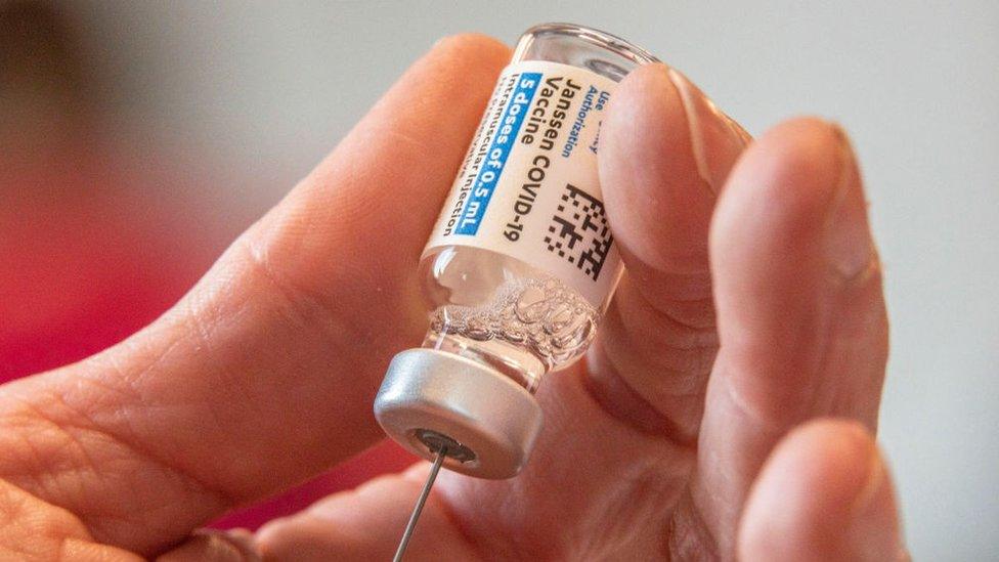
Is the glass vaccine vial @ (513, 257) bigger than the silver metal crimp cap, or the other way around?
glass vaccine vial

